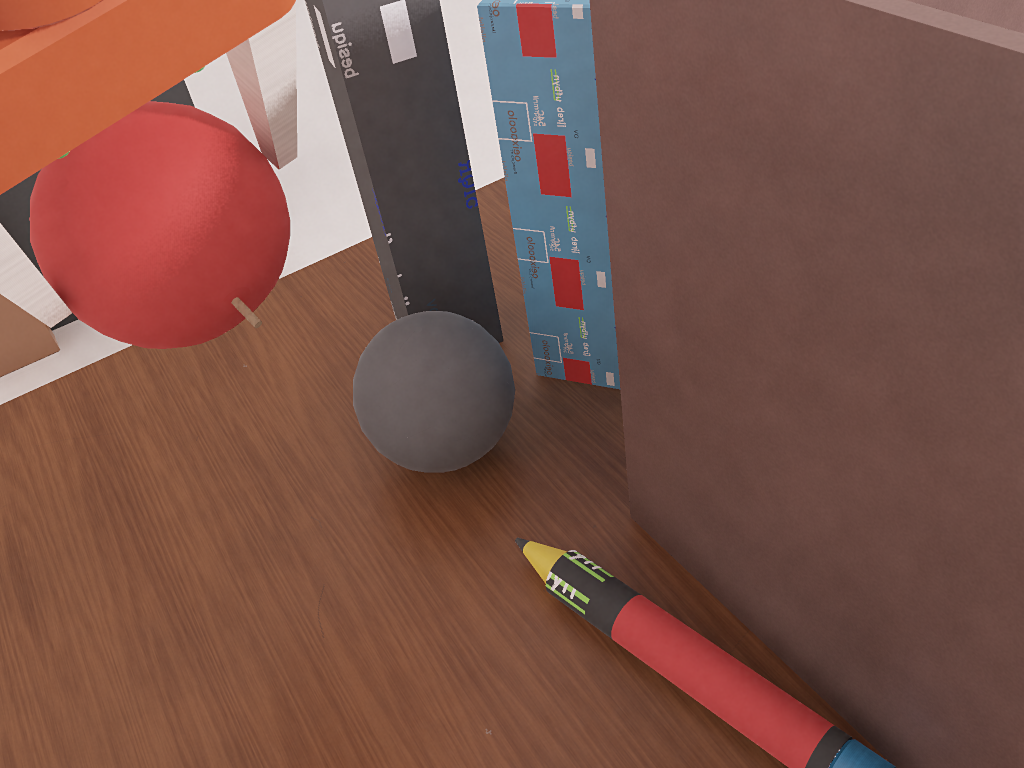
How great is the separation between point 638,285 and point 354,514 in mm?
173

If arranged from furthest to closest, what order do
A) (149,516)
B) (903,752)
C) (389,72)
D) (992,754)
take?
(149,516) → (389,72) → (903,752) → (992,754)

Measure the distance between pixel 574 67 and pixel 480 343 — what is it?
0.109 metres

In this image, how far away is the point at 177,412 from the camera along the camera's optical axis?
447 mm

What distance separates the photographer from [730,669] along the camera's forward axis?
0.957 ft

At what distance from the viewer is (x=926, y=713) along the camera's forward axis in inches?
9.93

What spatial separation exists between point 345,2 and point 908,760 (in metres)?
0.306

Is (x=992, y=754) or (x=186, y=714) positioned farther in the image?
(x=186, y=714)

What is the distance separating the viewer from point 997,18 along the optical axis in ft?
1.045

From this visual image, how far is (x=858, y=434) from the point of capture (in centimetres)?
22.0

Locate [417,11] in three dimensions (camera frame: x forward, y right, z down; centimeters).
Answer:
(33.9, -3.5, -13.6)

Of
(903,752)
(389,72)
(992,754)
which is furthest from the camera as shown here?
(389,72)

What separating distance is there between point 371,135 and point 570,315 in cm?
11.0

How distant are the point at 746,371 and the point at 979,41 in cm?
11.3

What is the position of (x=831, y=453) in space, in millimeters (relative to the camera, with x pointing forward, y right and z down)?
(232, 80, 17)

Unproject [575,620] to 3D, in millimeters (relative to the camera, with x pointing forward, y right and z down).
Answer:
(333, 23, 85)

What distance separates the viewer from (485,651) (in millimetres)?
329

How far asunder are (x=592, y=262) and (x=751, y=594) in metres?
0.143

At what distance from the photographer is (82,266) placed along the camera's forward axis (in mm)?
235

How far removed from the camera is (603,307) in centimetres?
38.6

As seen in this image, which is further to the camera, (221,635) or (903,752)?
(221,635)

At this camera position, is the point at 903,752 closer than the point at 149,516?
Yes

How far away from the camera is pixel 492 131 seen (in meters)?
1.898
